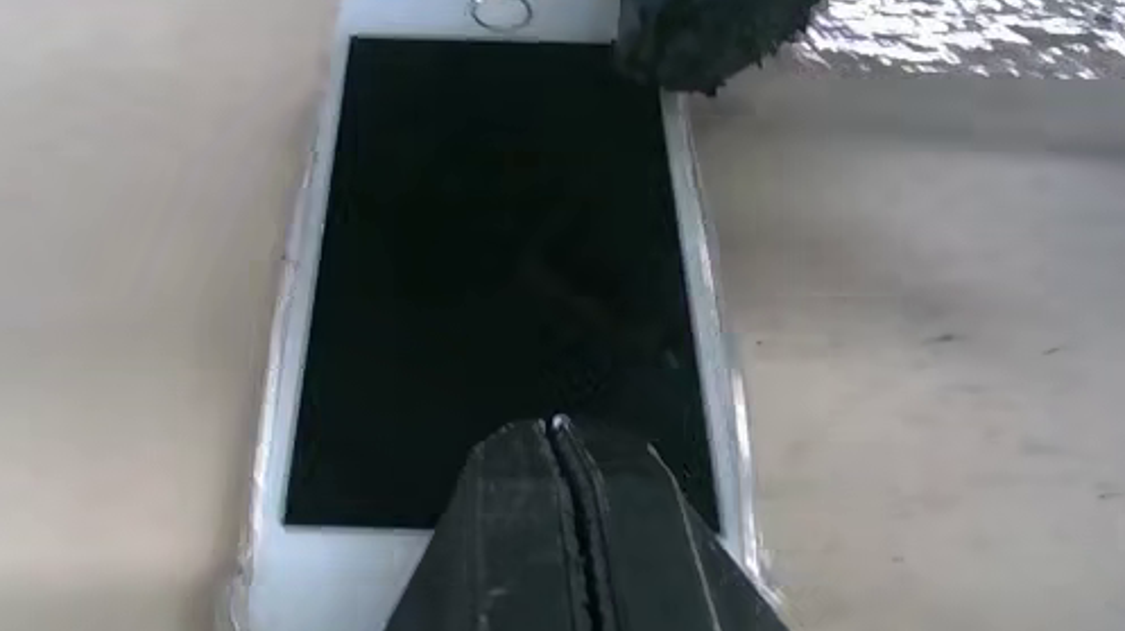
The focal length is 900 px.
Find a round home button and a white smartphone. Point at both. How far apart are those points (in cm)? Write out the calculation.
Round home button: pixel (499, 10), depth ≈ 15.3 cm
White smartphone: pixel (499, 252), depth ≈ 12.3 cm
Offset in the image plane ≈ 4.7 cm
Depth offset = 15.3 − 12.3 = 3.0 cm
Distance = √(offset in the image plane² + depth offset²) = √(4.7² + 3.0²) = 5.6 cm
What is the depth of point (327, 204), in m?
0.130
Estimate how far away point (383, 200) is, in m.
0.130
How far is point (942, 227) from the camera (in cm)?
13.8
